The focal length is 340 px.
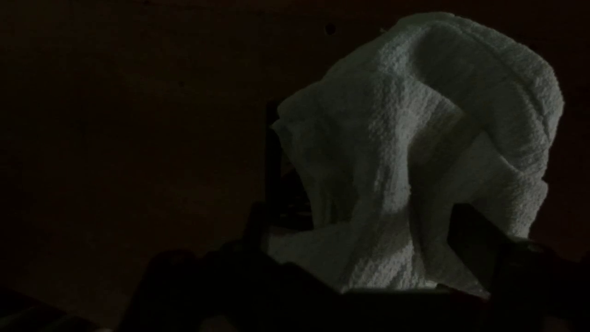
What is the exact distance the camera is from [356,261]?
0.15 metres

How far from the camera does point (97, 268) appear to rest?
0.48 meters

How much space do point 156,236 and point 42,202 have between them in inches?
7.75

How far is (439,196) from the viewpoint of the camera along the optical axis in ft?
0.55

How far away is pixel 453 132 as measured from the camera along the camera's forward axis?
6.28 inches

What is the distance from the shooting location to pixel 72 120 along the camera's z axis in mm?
422

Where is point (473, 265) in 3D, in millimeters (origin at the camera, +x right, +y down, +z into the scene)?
(72, 40, 138)

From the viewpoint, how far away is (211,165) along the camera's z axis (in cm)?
37.3

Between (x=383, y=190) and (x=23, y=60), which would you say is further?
(x=23, y=60)

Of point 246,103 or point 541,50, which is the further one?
point 246,103

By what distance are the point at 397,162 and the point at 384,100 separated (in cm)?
2.7

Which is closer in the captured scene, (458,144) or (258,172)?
(458,144)

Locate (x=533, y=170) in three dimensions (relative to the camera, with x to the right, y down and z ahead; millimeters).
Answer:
(106, 1, 151)

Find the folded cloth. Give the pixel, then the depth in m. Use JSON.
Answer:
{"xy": [392, 115], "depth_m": 0.142}

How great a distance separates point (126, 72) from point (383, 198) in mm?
347

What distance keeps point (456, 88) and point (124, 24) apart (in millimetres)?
349

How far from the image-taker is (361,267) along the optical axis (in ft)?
0.48

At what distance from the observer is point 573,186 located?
271 millimetres
